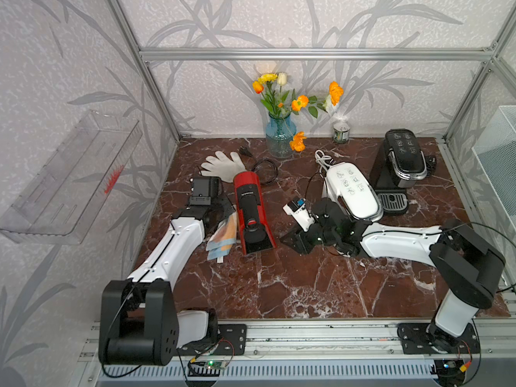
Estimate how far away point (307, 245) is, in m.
0.76
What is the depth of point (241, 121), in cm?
121.8
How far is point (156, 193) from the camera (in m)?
1.10
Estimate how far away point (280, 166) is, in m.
1.14
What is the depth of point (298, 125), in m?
1.23
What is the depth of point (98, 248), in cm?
80.3
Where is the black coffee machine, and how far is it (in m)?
(397, 164), 0.844 m
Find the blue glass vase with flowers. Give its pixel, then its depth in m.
(281, 138), 1.078 m
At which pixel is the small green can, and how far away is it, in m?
(341, 131), 1.180 m
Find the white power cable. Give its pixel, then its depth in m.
(322, 158), 1.112 m
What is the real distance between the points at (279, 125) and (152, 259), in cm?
66.4
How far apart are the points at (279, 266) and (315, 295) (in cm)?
14.1
